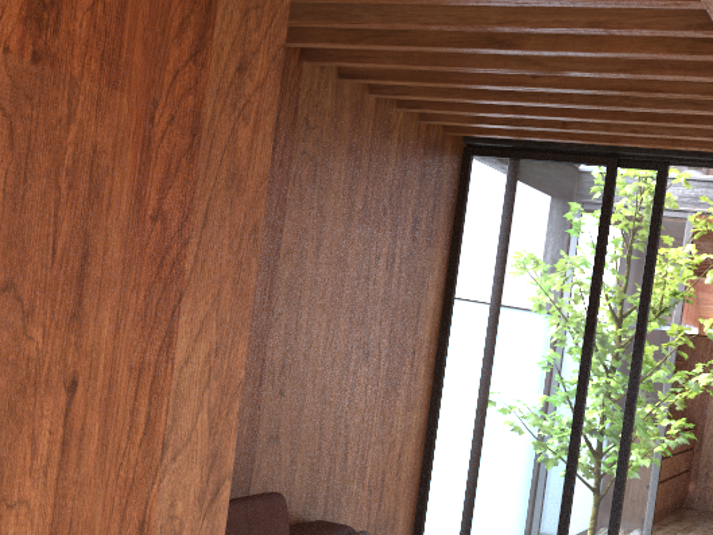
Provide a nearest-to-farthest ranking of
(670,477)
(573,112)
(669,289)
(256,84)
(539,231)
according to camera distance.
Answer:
(256,84) → (573,112) → (539,231) → (669,289) → (670,477)

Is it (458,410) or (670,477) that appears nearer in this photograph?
(458,410)

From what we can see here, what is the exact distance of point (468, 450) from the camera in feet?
19.0

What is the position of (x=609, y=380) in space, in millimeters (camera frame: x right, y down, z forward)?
(1189, 531, 5556)

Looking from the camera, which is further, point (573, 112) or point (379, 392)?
point (379, 392)

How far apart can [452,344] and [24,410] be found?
159 inches

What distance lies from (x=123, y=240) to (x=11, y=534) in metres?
0.55

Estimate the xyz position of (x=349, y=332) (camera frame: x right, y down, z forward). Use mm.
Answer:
(-28, 270, 4966)

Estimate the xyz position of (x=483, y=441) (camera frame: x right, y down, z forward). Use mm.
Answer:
(616, 845, 5750)

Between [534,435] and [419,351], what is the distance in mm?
681

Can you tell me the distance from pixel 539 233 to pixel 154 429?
367 centimetres

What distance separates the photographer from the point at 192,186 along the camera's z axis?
7.65 ft

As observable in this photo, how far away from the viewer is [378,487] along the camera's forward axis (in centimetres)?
540

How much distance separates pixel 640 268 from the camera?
5539 mm

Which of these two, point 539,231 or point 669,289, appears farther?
point 669,289

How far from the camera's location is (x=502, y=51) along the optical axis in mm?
3808

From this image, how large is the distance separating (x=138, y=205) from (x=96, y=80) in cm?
25

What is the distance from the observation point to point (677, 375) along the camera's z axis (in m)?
6.43

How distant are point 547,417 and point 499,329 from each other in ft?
1.59

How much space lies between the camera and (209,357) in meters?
2.45

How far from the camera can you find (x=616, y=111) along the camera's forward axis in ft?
15.6

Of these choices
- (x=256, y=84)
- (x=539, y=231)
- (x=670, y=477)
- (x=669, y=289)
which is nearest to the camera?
(x=256, y=84)

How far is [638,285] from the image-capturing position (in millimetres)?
5537
